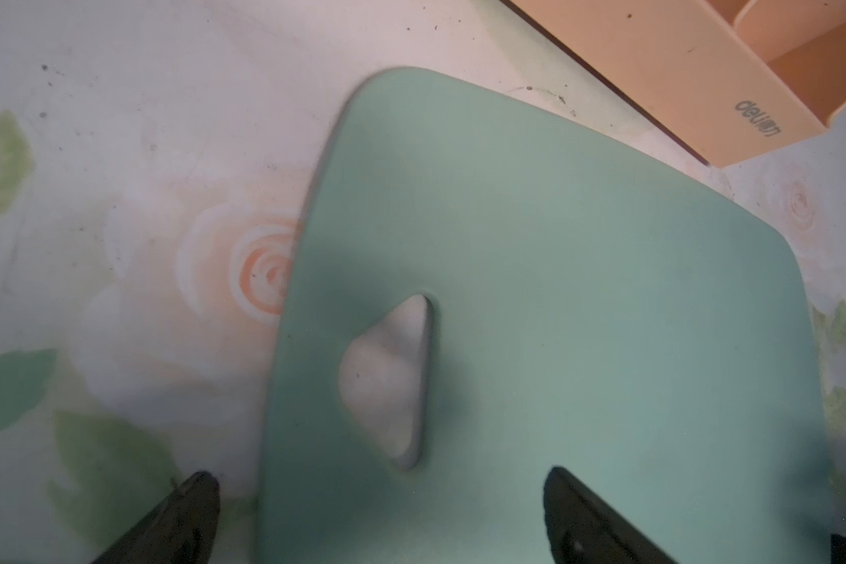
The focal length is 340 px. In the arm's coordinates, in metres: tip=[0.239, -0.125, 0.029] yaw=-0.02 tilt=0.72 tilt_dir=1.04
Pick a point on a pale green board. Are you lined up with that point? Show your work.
Pale green board: pixel (624, 347)
Spot straight below the gripper: (358, 454)
Gap right in the picture ≈ 0.131 m
Gap up in the picture ≈ 0.029 m
Picture right, in the arm's axes = (cos(yaw), sin(yaw)) = (cos(-0.02), sin(-0.02)) = (1.000, -0.020)
Picture up, in the arm's axes = (-sin(yaw), cos(yaw)) = (0.020, 1.000)
Move = gap right × picture right + gap up × picture up = 0.131 × (1.000, -0.020) + 0.029 × (0.020, 1.000) = (0.132, 0.026) m
Goal = tip + move = (0.239, -0.125) + (0.132, 0.026) = (0.371, -0.099) m
Distance to move = √(0.132² + 0.026²) = 0.135 m
Lined up (within 0.02 m)? 0.135 ≥ 0.02, so no
